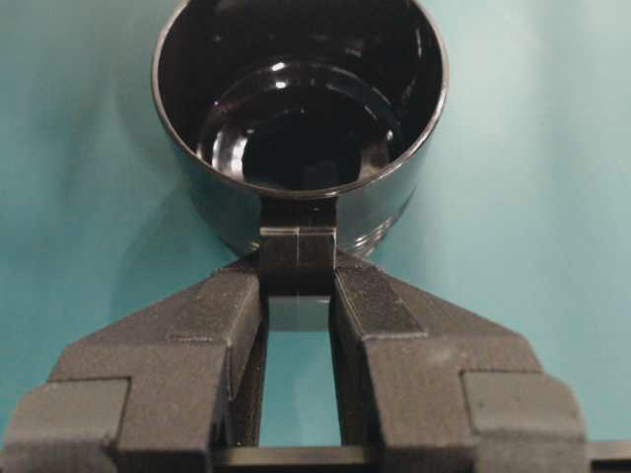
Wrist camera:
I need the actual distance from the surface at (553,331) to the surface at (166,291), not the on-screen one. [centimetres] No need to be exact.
12 centimetres
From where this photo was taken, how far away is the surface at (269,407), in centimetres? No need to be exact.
19 centimetres
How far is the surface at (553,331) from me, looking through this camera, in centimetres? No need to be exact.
19 centimetres
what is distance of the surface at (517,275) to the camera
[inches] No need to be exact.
8 inches
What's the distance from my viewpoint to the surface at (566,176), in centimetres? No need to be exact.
21 centimetres
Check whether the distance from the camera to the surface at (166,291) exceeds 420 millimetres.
No
